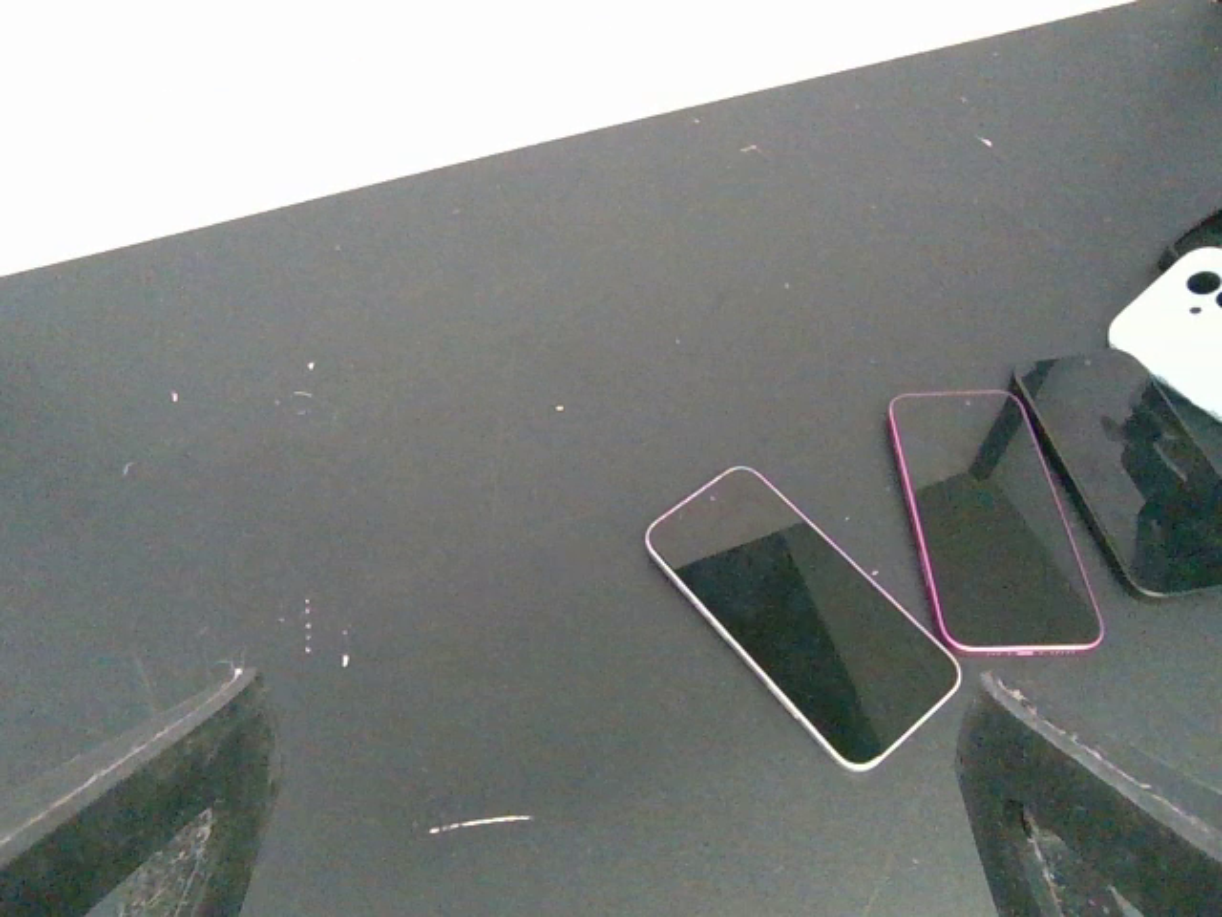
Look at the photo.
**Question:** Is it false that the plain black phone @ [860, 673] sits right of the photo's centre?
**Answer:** no

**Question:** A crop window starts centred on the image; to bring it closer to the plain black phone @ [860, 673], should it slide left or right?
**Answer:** right

